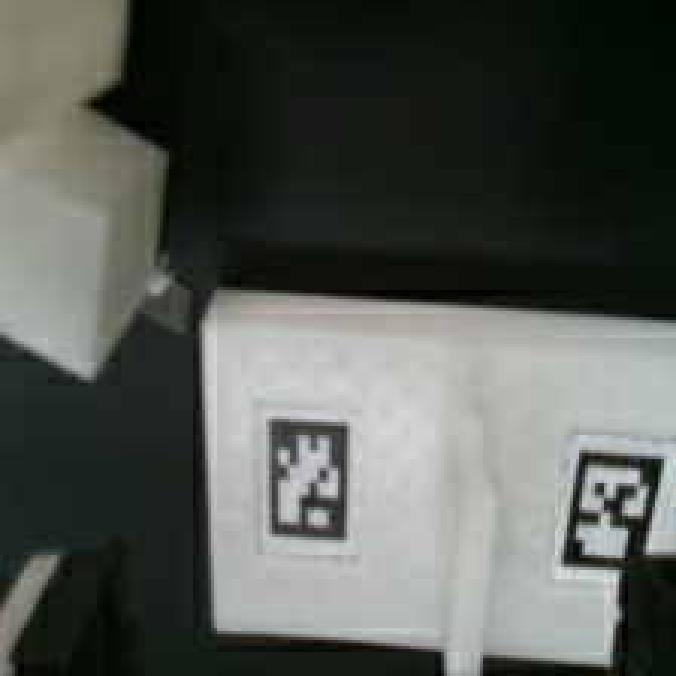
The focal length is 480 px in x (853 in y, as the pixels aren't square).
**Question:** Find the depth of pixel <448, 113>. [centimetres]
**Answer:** Approx. 11.0 centimetres.

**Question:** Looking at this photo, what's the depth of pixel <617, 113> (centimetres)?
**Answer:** Approx. 10.8 centimetres.

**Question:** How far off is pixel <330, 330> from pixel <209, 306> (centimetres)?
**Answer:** Approx. 3.4 centimetres.

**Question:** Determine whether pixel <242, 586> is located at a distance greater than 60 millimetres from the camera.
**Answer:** Yes.

